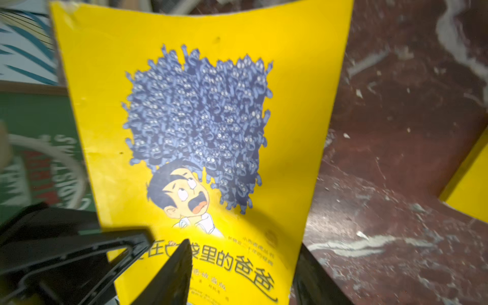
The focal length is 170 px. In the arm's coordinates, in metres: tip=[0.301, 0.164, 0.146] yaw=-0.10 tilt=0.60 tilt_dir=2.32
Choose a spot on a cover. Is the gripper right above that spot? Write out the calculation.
Cover: pixel (200, 118)
Where the gripper would land: (290, 185)
Offset right in the image ≈ -0.027 m
Offset up in the image ≈ 0.067 m
Image right, in the arm's axes = (cos(yaw), sin(yaw)) = (cos(-0.10), sin(-0.10)) = (0.995, -0.100)
Image up, in the arm's axes = (-sin(yaw), cos(yaw)) = (0.100, 0.995)
Move = offset right × image right + offset up × image up = -0.027 × (0.995, -0.100) + 0.067 × (0.100, 0.995) = (-0.020, 0.069) m
Goal = tip + move = (0.301, 0.164) + (-0.020, 0.069) = (0.281, 0.233) m
Distance to move = √((-0.020)² + 0.069²) = 0.072 m
Lined up (within 0.02 m)? 0.072 ≥ 0.02, so no
